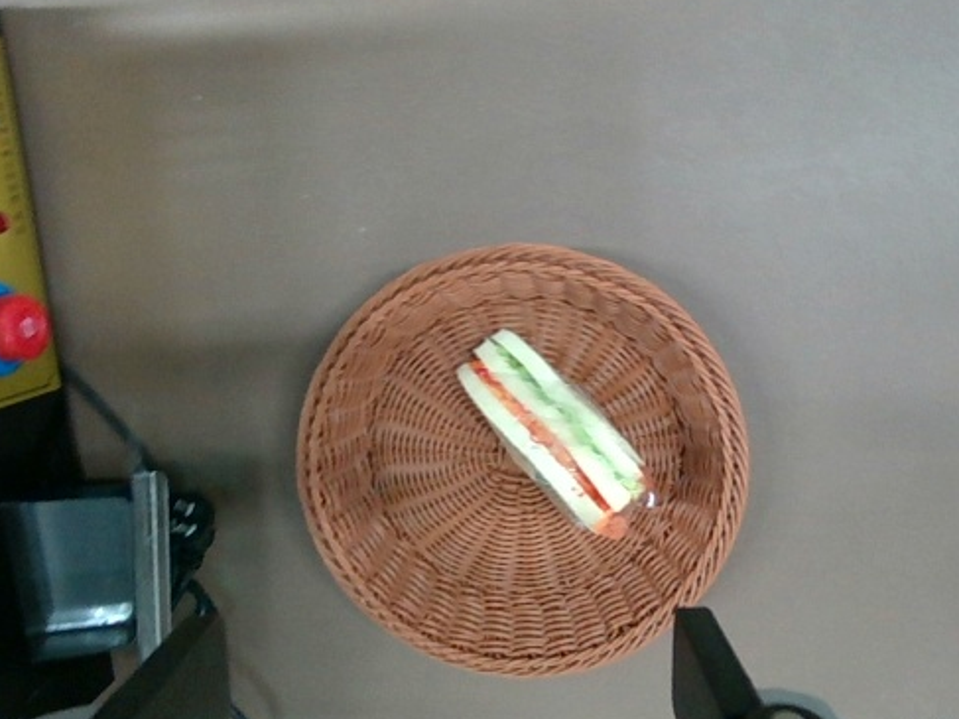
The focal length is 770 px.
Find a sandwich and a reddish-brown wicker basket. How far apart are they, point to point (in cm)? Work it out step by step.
Sandwich: at (558, 436), depth: about 45.5 cm
Reddish-brown wicker basket: at (440, 538), depth: about 55.0 cm
Offset across the image: about 11.9 cm
Depth offset = 55.0 - 45.5 = 9.5 cm
Straight-line distance = sqrt(offset across the image^2 + depth offset^2) = sqrt(11.9^2 + 9.5^2) = 15.2 cm
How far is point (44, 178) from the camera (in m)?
0.519
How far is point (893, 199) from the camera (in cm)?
51.2
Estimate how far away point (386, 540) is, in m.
0.542
